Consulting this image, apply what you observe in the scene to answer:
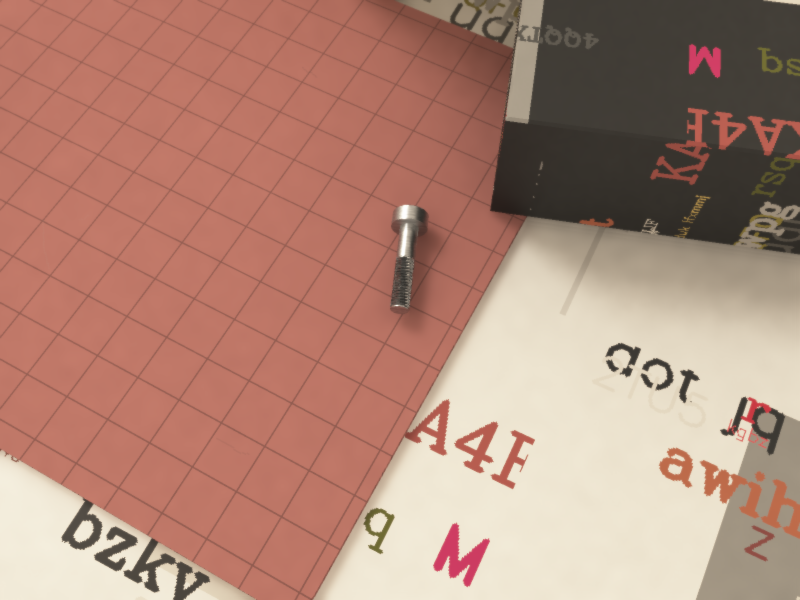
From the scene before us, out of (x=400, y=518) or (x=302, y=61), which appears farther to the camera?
(x=302, y=61)

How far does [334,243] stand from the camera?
281mm

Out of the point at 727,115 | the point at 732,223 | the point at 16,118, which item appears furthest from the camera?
the point at 16,118

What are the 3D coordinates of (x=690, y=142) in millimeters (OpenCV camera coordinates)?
(78, -42, 239)

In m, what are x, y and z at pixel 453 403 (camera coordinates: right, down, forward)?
(0.016, 0.030, 0.260)

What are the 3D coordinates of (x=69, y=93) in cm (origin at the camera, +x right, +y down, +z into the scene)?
(-11.4, -7.2, 30.7)

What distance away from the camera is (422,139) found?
0.30m

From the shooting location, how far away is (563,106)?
0.802 feet

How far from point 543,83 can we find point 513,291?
0.07m

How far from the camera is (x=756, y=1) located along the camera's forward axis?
26.1 cm

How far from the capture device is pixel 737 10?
260 millimetres

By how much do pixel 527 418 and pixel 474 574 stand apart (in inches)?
1.85

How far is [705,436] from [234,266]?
0.491 feet

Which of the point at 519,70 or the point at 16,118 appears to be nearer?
the point at 519,70

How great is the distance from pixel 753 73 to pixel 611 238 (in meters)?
0.07

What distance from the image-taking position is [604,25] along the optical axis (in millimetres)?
257

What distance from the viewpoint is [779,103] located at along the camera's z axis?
24.5 centimetres

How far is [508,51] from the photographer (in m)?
0.32

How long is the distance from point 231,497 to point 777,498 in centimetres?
15.2

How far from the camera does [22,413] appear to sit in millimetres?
256

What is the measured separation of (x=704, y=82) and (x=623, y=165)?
0.03 metres

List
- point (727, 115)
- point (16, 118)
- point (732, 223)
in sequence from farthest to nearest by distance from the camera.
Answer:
point (16, 118) → point (732, 223) → point (727, 115)
